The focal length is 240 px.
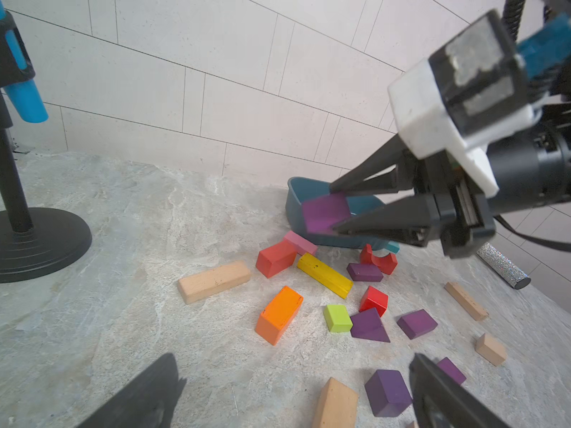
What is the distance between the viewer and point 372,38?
601 mm

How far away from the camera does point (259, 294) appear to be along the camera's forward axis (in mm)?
338

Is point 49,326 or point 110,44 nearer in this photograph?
point 49,326

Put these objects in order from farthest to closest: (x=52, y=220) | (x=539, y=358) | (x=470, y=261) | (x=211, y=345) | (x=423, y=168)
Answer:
1. (x=470, y=261)
2. (x=539, y=358)
3. (x=52, y=220)
4. (x=211, y=345)
5. (x=423, y=168)

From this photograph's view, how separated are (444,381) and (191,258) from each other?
34.3 centimetres

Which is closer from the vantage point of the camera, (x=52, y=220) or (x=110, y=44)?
(x=52, y=220)

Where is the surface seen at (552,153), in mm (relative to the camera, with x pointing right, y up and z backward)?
(178, 38, -152)

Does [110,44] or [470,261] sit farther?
[470,261]

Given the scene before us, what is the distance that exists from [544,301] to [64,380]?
96.8cm

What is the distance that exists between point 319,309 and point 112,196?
39.3 centimetres

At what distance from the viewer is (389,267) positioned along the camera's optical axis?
1.532ft

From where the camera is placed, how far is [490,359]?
355 millimetres

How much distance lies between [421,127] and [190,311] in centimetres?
28.8

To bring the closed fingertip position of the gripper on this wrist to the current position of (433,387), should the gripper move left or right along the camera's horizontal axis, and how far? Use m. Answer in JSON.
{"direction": "right", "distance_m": 0.044}

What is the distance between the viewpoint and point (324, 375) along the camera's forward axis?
265 mm

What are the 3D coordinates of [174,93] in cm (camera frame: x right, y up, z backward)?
(-24.0, 24.6, -54.3)

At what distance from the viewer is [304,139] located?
68.0cm

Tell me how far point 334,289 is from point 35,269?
372 millimetres

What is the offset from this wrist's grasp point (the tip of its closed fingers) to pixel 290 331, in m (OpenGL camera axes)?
(0.003, -0.087, -0.206)

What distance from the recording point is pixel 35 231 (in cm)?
30.1

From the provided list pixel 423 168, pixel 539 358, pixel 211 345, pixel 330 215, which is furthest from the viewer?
pixel 539 358

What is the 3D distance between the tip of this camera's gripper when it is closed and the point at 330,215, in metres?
0.145

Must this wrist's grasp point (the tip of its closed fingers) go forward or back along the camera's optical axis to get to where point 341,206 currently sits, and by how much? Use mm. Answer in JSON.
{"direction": "forward", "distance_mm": 134}

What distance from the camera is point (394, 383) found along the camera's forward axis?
0.817 ft

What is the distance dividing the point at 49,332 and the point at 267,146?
53.7 centimetres

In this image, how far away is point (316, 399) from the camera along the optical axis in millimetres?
242

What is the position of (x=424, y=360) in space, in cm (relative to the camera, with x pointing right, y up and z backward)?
(5.1, -5.0, -8.3)
